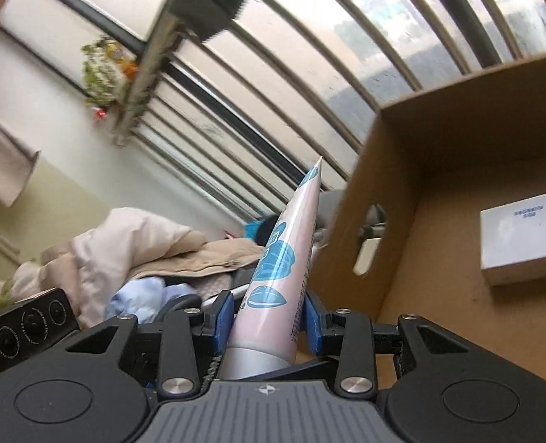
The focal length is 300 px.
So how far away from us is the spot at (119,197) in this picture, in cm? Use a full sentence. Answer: In camera coordinates, the spot at (119,197) has a depth of 134.1 cm.
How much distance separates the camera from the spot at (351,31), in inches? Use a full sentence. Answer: Relative to the camera, the spot at (351,31) sits at a depth of 20.6 in.
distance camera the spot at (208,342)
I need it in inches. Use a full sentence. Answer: The z-distance from the camera to the spot at (208,342) is 3.5 in.
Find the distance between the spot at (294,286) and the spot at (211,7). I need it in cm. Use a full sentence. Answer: The distance of the spot at (294,286) from the spot at (211,7) is about 65.6 cm.
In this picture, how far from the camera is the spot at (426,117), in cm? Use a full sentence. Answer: The spot at (426,117) sits 27.8 cm from the camera.
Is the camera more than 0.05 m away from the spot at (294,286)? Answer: yes
